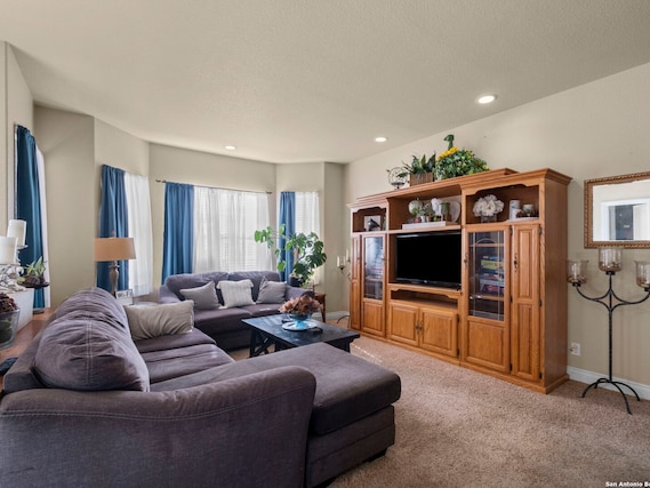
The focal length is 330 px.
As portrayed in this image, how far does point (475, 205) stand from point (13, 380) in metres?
3.53

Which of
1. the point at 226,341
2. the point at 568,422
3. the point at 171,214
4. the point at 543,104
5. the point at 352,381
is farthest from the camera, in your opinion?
the point at 171,214

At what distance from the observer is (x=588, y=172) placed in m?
2.81

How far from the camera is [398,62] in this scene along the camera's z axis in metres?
2.50

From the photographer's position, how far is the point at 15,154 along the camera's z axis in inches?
105

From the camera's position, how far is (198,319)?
3.73 metres

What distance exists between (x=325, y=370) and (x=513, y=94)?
9.74ft

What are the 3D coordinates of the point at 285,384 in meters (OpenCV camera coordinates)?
(-0.16, 0.59, 1.38)

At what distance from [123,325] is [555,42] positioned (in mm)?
3484

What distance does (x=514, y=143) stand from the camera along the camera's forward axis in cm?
332

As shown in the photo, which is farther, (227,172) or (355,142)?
(227,172)

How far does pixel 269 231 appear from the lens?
5.28 meters

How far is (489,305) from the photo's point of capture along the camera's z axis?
315 centimetres

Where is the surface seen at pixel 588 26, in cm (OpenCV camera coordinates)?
(171, -141, 205)

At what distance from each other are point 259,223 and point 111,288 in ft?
7.63

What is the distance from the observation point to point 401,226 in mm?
4285

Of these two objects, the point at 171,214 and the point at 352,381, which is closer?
the point at 352,381

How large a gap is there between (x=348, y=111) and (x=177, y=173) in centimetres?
285

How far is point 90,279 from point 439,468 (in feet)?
12.7

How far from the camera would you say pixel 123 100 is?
3.26 meters

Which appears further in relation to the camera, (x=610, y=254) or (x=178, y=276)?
(x=178, y=276)

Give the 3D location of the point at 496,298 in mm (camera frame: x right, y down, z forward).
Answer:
(1659, 530, 3091)

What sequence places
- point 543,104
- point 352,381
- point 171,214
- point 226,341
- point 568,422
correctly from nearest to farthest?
point 352,381 → point 568,422 → point 543,104 → point 226,341 → point 171,214
